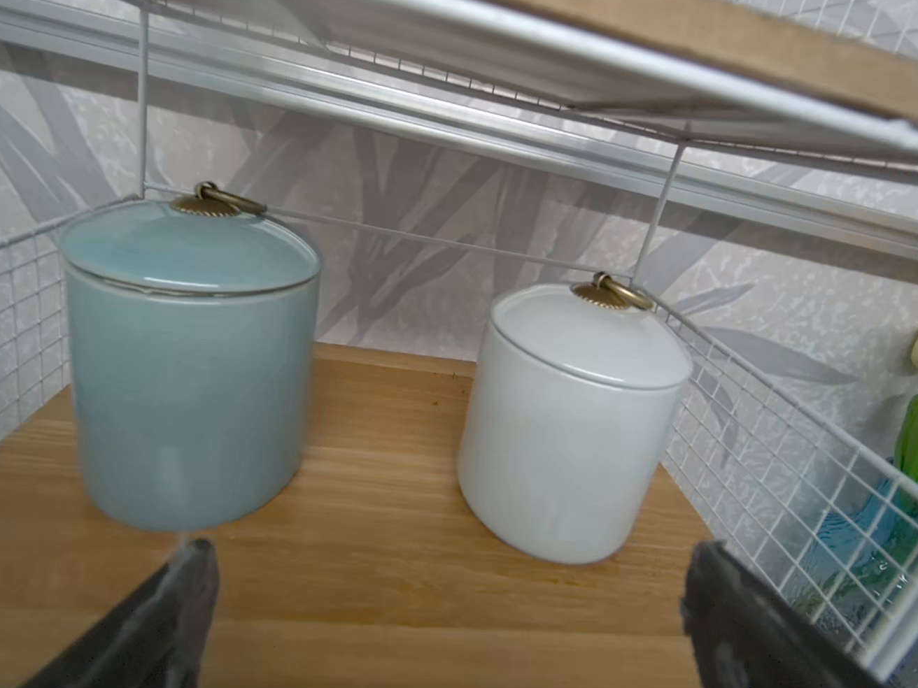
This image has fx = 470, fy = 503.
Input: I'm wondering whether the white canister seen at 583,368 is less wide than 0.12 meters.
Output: yes
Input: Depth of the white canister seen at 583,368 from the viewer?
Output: 0.149 meters
